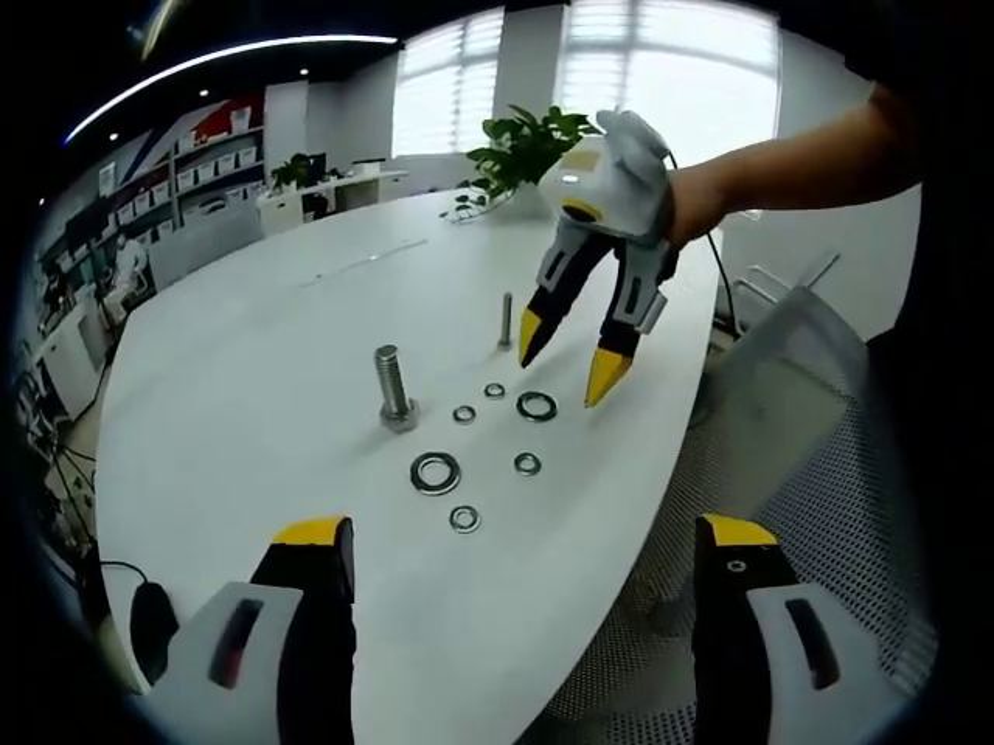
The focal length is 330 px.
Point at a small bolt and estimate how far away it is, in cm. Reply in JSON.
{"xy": [505, 320], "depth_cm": 33.0}
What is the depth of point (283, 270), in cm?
51.7
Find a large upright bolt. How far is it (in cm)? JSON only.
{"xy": [393, 387], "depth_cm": 22.8}
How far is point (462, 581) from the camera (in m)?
0.164
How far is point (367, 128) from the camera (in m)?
3.142
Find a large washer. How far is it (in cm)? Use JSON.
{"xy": [536, 405], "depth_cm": 28.4}
